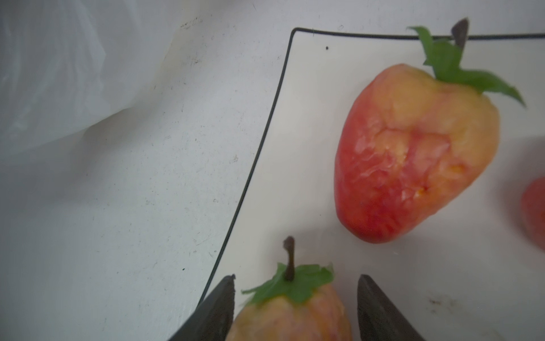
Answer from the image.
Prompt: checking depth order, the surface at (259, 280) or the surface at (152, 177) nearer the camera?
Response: surface at (259, 280)

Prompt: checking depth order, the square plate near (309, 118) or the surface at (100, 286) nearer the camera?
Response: square plate near (309, 118)

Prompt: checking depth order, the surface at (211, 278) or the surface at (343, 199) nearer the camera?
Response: surface at (343, 199)

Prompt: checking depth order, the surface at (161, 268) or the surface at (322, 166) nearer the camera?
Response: surface at (322, 166)

